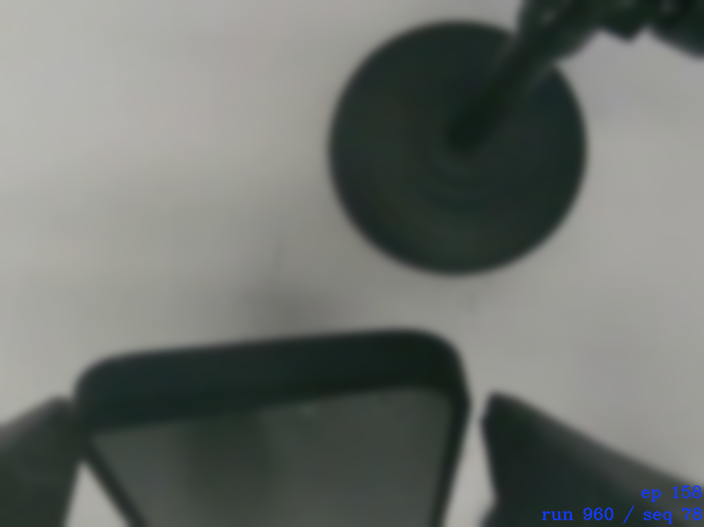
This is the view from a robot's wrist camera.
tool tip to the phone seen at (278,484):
0.016 metres
